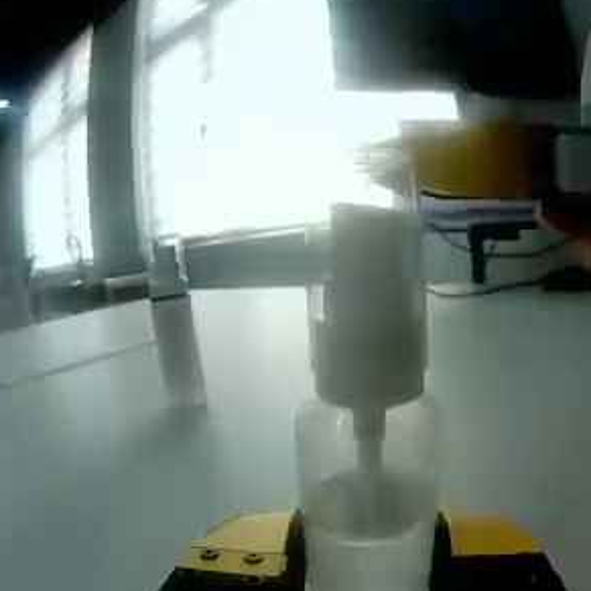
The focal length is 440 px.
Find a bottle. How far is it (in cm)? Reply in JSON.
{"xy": [370, 423], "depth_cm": 8.2}
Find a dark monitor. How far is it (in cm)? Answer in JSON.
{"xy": [415, 27], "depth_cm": 78.6}
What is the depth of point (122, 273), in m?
2.179
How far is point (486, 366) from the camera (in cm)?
32.5
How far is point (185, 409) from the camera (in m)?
0.294
